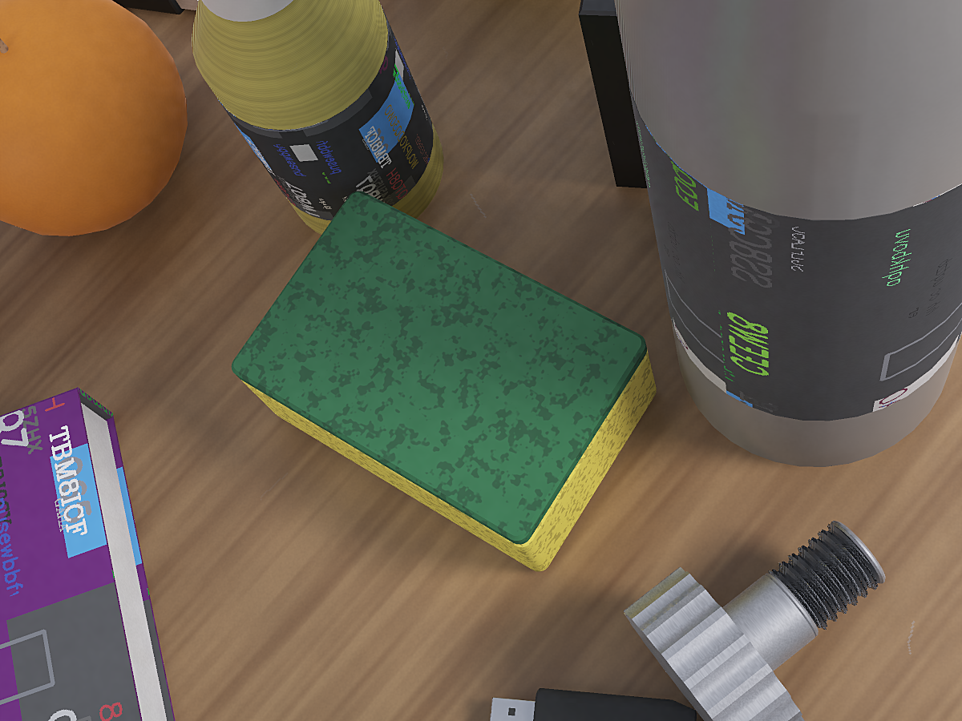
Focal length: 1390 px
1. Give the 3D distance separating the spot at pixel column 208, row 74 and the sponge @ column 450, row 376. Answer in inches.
around 4.0 in
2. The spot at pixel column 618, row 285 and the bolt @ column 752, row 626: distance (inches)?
around 4.6 in
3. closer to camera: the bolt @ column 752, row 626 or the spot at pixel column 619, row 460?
the bolt @ column 752, row 626
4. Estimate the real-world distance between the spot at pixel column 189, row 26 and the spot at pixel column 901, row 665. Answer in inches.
around 12.1 in
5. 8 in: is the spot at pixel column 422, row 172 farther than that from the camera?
yes
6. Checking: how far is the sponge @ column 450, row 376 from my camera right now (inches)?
around 14.5 in
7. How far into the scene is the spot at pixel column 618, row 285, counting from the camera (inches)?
around 16.2 in
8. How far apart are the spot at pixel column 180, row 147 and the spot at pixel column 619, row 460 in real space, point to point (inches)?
around 6.6 in
